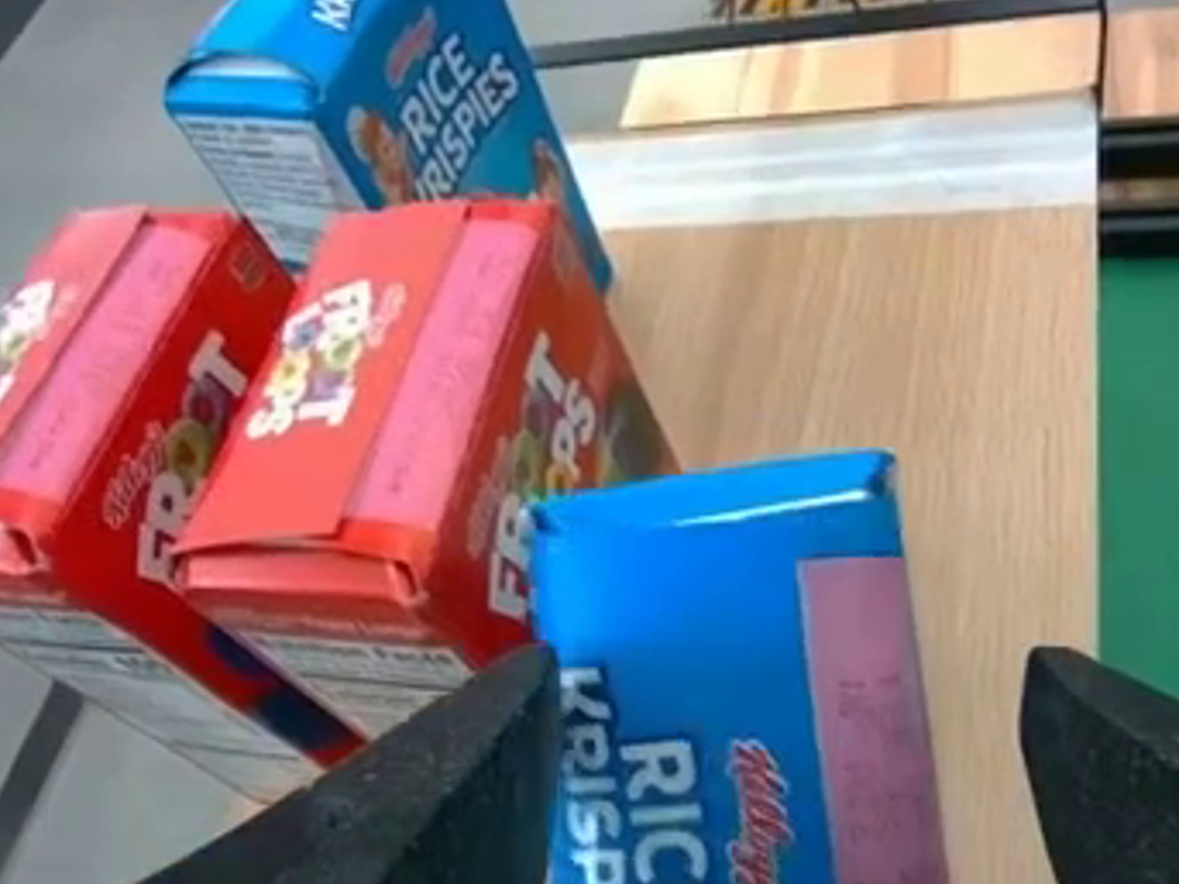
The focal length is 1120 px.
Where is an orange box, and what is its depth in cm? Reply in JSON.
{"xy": [445, 404], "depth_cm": 15.4}
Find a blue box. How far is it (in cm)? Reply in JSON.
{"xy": [352, 91], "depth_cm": 22.1}
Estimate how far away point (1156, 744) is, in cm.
8.2
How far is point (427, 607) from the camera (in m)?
0.144
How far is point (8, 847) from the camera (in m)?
1.456
